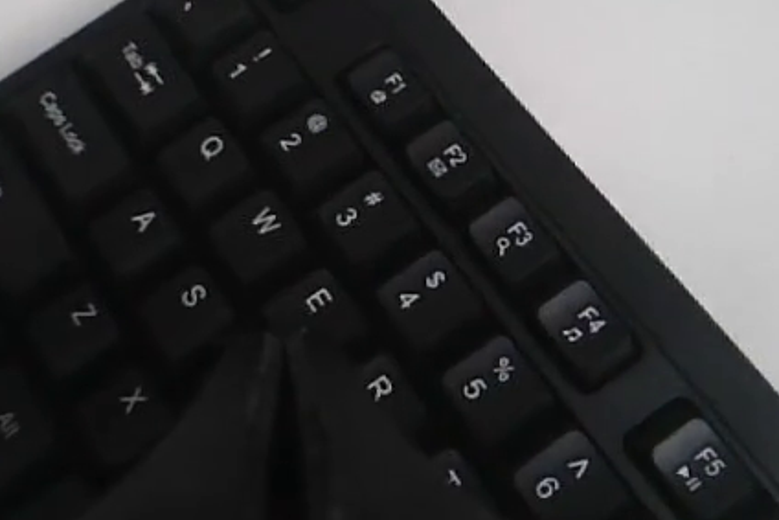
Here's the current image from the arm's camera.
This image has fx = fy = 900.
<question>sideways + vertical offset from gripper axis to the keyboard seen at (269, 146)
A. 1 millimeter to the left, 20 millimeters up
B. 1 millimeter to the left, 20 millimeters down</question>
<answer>A.</answer>
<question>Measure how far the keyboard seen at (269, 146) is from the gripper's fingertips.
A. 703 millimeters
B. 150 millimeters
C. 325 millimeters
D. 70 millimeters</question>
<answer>D.</answer>
